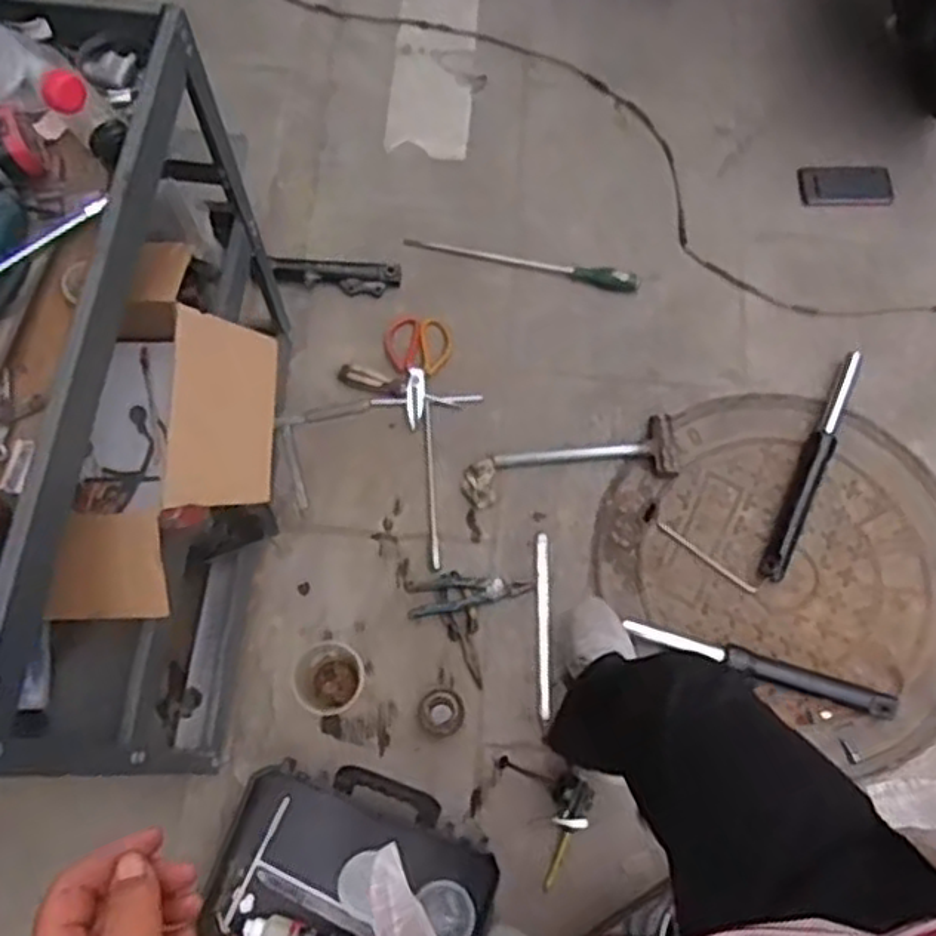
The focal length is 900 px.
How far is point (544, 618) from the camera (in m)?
1.354
